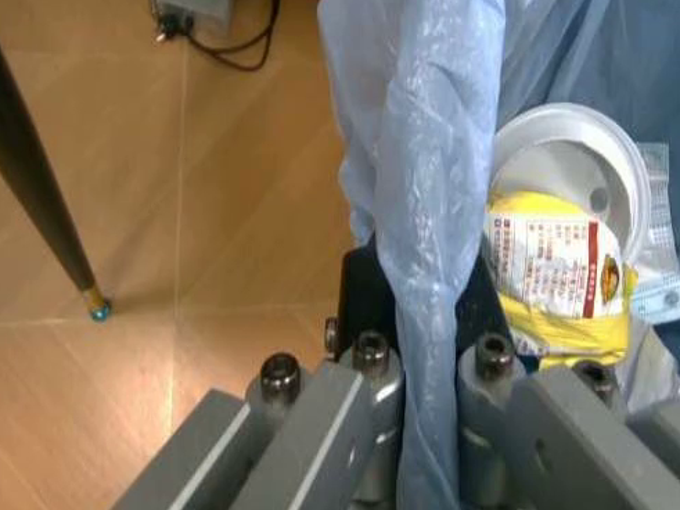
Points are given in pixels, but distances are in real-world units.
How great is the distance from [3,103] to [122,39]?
23.08 inches

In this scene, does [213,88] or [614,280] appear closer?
[614,280]

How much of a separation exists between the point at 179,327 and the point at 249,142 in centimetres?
30.3

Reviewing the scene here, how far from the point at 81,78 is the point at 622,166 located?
98.4cm

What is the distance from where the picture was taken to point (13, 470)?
0.742m

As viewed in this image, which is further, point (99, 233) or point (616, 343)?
point (99, 233)

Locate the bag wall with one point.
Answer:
(425, 248)

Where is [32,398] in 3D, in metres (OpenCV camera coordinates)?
(-0.494, 0.173, 0.769)

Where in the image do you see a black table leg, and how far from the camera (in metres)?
[13, 139], 0.448 metres

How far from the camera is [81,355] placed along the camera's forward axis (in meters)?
0.792

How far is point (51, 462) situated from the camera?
0.750 m

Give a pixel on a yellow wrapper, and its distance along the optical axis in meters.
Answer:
(558, 269), 0.178 meters

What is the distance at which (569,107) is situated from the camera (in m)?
0.190

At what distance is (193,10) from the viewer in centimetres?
93.2

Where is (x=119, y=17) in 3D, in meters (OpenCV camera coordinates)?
(-0.451, -0.368, 0.952)

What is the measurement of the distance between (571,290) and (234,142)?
0.821m

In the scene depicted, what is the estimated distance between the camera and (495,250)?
18.3 cm

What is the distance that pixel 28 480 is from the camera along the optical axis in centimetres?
74.1

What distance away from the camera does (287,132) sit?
0.940m

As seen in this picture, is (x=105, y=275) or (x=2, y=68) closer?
(x=2, y=68)

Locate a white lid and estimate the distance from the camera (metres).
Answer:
(580, 175), 0.197 metres
